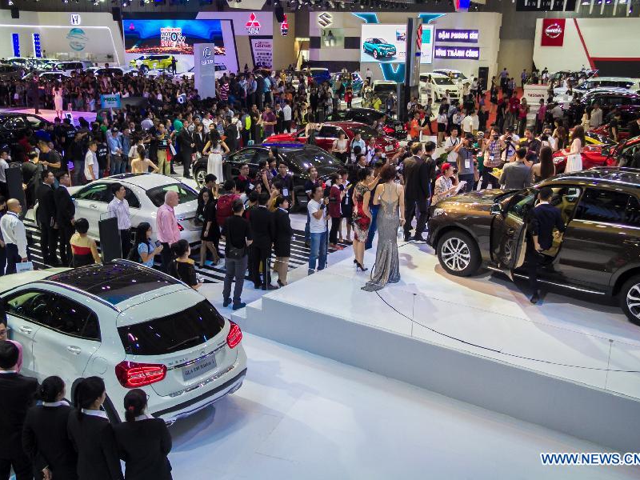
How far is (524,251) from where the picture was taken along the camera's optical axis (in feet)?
24.9

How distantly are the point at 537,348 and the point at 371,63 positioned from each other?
28.2 metres

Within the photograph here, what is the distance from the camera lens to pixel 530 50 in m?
37.0

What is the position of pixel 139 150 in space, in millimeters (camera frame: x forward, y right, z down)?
(12246, -3546, -1753)

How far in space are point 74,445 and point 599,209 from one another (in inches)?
244

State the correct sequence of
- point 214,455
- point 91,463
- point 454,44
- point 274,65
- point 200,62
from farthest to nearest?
point 274,65
point 454,44
point 200,62
point 214,455
point 91,463

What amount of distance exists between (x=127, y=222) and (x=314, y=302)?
137 inches

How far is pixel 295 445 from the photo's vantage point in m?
5.87

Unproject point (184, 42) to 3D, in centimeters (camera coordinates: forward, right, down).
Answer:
(3988, -867, -1260)

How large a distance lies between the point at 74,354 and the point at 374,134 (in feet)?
43.9

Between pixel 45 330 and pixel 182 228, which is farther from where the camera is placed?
pixel 182 228

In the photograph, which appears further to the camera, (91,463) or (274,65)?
(274,65)

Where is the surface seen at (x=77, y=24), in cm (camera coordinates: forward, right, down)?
(4293, -1676, -1489)

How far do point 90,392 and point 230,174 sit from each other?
33.8 feet

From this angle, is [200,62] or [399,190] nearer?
[399,190]

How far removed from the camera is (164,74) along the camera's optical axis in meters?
33.4

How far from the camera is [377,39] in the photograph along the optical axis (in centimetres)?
3058

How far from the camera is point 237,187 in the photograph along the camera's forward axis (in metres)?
9.86

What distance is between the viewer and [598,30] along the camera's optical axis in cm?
3383

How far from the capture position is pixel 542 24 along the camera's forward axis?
114ft

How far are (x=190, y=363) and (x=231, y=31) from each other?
119ft

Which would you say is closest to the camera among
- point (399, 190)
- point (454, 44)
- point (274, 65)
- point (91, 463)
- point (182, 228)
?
point (91, 463)

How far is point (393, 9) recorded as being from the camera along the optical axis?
127 ft
